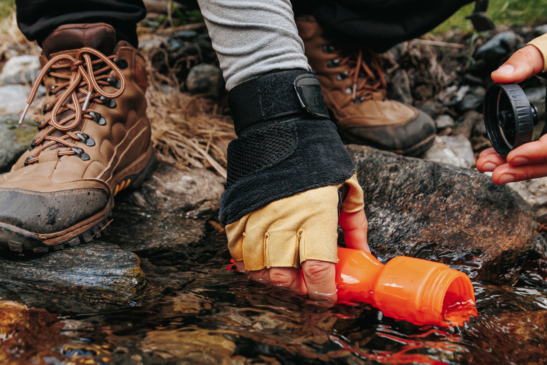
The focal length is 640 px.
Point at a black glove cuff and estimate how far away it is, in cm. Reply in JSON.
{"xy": [281, 163], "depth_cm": 54.1}
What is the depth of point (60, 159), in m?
0.621
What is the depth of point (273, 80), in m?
0.554
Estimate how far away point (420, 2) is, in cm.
79.5
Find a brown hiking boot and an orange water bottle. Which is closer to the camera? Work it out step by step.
Brown hiking boot: at (73, 147), depth ≈ 62.9 cm
Orange water bottle: at (405, 288), depth ≈ 49.6 cm
Comparison: 49.6 < 62.9
Answer: orange water bottle
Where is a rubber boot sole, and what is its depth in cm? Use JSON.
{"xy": [65, 236], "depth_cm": 57.8}
